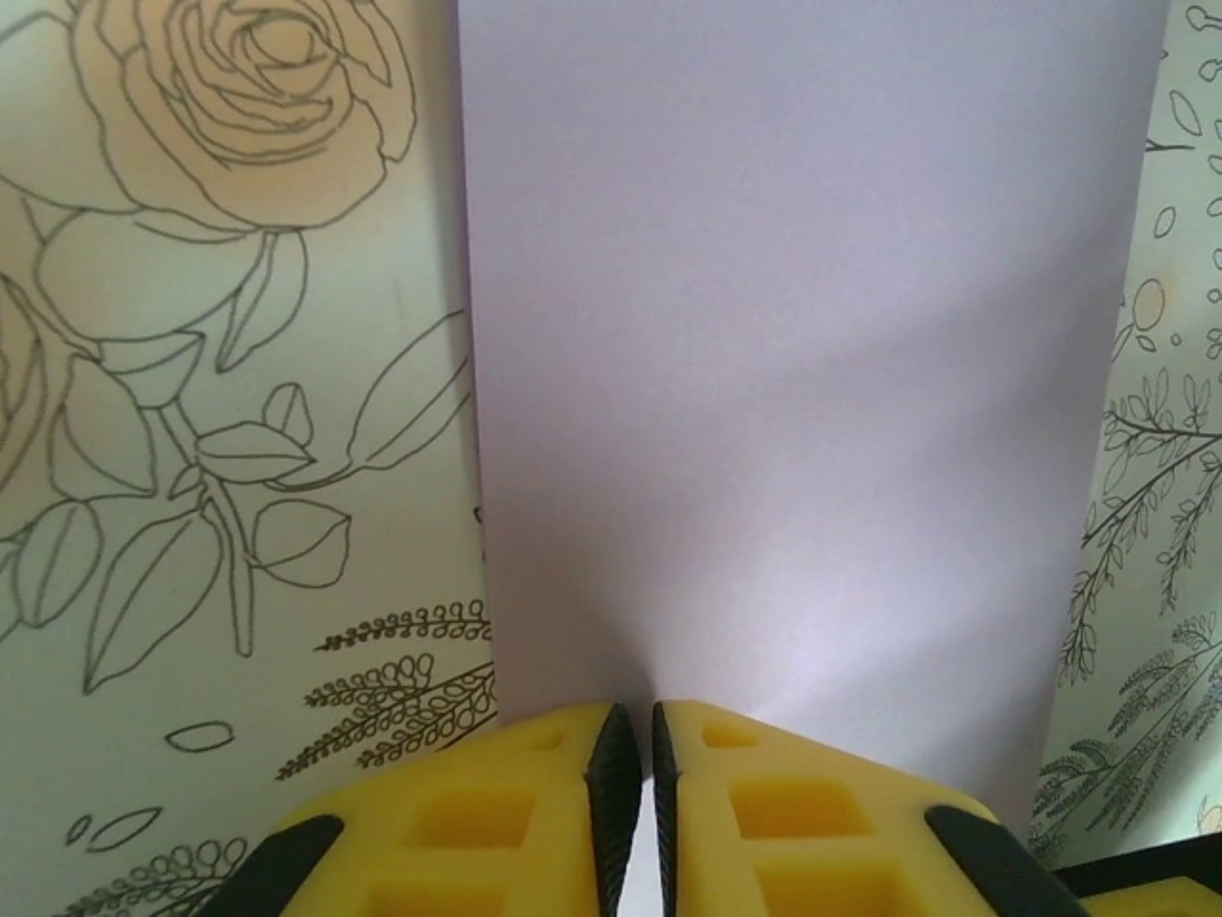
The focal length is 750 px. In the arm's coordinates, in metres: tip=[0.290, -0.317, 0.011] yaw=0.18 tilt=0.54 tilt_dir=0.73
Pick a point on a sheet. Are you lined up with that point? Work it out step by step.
Sheet: at (802, 383)
Where the gripper would land: (631, 732)
Offset right in the image ≈ 0.025 m
Offset up in the image ≈ 0.043 m
Image right, in the arm's axes = (cos(yaw), sin(yaw)) = (cos(0.18), sin(0.18)) = (0.984, 0.179)
Image up, in the arm's axes = (-sin(yaw), cos(yaw)) = (-0.179, 0.984)
Move = offset right * image right + offset up * image up = 0.025 * (0.984, 0.179) + 0.043 * (-0.179, 0.984) = (0.017, 0.047) m
Goal = tip + move = (0.290, -0.317) + (0.017, 0.047) = (0.307, -0.270) m
Distance to move = sqrt(0.017^2 + 0.047^2) = 0.050 m
Lined up (within 0.02 m)? 0.050 >= 0.02, so no
